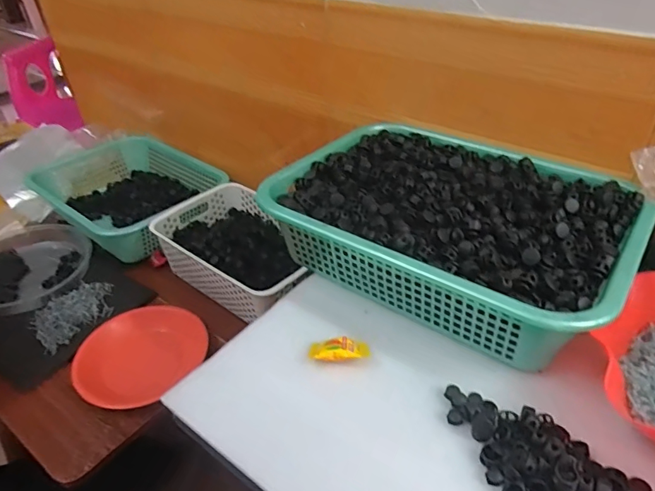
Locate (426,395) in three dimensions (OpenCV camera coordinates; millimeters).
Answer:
(91, 138, 432)

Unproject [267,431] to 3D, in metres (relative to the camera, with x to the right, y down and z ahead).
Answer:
(-0.052, 0.163, 0.413)

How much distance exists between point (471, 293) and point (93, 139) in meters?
1.28

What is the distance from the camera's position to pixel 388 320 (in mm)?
493

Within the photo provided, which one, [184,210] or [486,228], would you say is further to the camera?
[184,210]

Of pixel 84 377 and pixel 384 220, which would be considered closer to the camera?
pixel 384 220

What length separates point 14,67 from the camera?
6.859 ft

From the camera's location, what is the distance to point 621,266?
16.78 inches

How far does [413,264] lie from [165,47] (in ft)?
3.60

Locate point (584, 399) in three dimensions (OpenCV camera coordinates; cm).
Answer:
(22.9, 13.8, 41.7)

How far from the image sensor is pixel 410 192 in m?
0.57

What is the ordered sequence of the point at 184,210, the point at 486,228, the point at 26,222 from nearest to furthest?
the point at 486,228
the point at 184,210
the point at 26,222

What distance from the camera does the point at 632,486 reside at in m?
0.35

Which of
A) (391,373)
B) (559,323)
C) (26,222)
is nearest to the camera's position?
(559,323)

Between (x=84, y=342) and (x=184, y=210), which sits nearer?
(x=84, y=342)

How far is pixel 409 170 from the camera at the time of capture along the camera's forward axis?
60.8 centimetres

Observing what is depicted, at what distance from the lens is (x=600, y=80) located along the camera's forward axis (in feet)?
1.74

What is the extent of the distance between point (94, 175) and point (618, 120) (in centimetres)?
110.4

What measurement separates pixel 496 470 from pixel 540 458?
3.6 cm

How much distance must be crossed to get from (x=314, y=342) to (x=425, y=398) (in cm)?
12.0

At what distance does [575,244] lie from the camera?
0.48 meters

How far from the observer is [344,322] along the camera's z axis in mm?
491

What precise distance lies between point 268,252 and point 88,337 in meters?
0.32
